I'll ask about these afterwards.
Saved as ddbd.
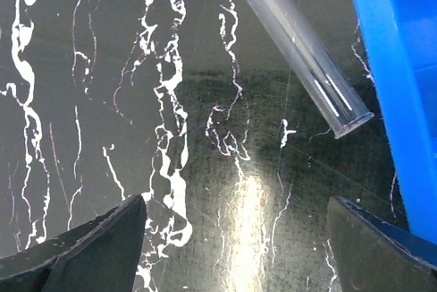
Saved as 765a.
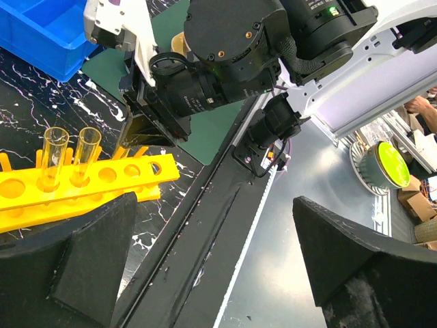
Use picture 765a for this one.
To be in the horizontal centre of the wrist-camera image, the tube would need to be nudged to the right.
